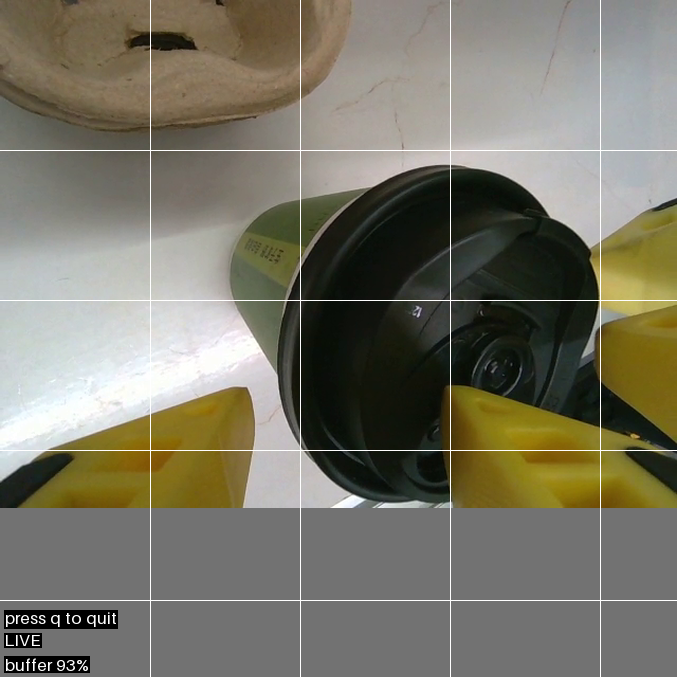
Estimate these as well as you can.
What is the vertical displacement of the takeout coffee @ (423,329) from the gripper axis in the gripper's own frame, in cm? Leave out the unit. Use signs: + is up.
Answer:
+2.0
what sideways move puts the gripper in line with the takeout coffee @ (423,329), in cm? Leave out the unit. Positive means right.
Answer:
+1.6
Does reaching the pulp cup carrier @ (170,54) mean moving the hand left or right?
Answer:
left
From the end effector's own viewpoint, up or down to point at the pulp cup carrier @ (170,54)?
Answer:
up
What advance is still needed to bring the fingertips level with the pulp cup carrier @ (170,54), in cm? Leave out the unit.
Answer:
5.6
